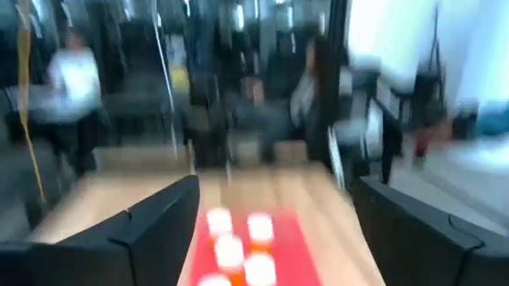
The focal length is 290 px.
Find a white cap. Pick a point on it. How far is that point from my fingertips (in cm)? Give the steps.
Where the fingertips would meet: pixel (275, 188), depth ≈ 11.0 cm
White cap: pixel (258, 264), depth ≈ 44.2 cm
Forward = object depth − fingertip depth = 44.2 − 11.0 = 33.2 cm
Right of the fingertips ≈ 0.6 cm
Down from the fingertips ≈ 17.6 cm
Distance = √(forward² + right² + down²) = √(33.2² + 0.6² + 17.6²) = 37.6 cm
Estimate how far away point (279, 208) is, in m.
0.722
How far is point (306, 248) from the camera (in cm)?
57.7
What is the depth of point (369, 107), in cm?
108.4
